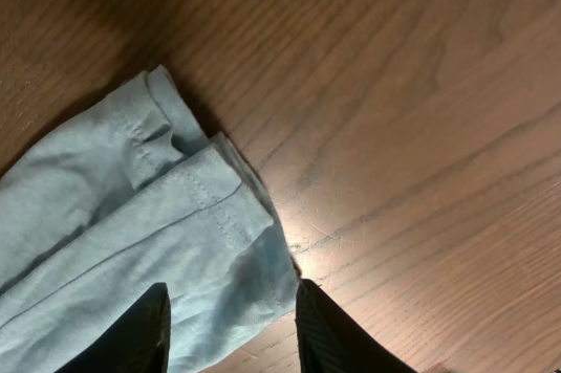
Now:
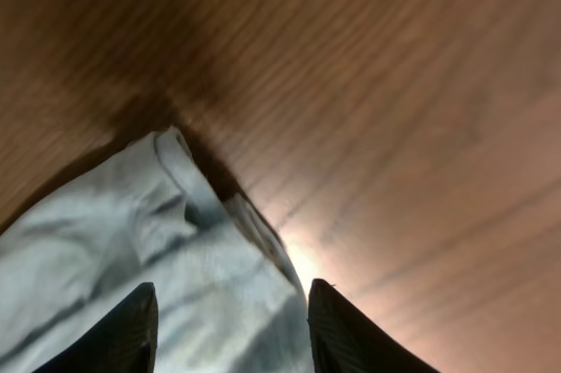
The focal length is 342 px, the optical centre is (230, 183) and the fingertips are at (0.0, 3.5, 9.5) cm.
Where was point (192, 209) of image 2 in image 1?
[178, 139]
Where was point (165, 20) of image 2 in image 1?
out of view
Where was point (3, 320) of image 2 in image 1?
[12, 246]
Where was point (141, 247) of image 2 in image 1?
[133, 174]
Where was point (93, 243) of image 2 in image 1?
[92, 175]
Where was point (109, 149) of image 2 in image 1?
[105, 90]
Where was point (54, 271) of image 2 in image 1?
[56, 201]
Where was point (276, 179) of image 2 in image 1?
[256, 122]
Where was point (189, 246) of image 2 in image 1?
[175, 169]
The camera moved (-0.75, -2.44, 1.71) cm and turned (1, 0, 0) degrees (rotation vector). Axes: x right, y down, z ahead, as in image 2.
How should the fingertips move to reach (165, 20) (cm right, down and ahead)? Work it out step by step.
Same point in image 1: out of view, so can't triangulate
Estimated depth ≈ 11.6 cm
Right of the camera = (x - centre x) * depth / focal length = (165 - 230) * 11.6 / 342 = -2.2 cm
Down from the camera = (y - centre y) * depth / focal length = (20 - 183) * 11.6 / 342 = -5.5 cm
Offset = (right, down, depth) - fingertips = (-2.2, -5.5, 11.6) - (0.0, 3.5, 9.5) = (-2.2, -9.0, 2.1) cm
Would the fingertips close on that exact spot? no
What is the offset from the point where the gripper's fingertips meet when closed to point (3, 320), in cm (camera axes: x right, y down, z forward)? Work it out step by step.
Same point in image 1: (12, 246)
Lens distortion: small
With the camera's turn undone = (12, 246) rotated by (-1, 0, 0) degrees = (11, 252)
Shift in y = 252 - 320 = -68 px
Pixels from centre = 252 - 183 = 69 px
Depth = (focal length * move down - pixels from centre * move ahead) / shift = (342 * (-2.44) - 69 * 1.71) / (-68) = (-834.48 - 117.99) / (-68) = -952.47 / (-68) = 14.0 cm
Right of the camera = (x - centre x) * depth / focal length = (3 - 230) * 14.0 / 342 = -9.3 cm
Down from the camera = (y - centre y) * depth / focal length = (320 - 183) * 14.0 / 342 = 5.6 cm
Offset = (right, down, depth) - fingertips = (-9.3, 5.6, 14.0) - (0.0, 3.5, 9.5) = (-9.3, 2.1, 4.5) cm
Would the fingertips close on that exact spot? no
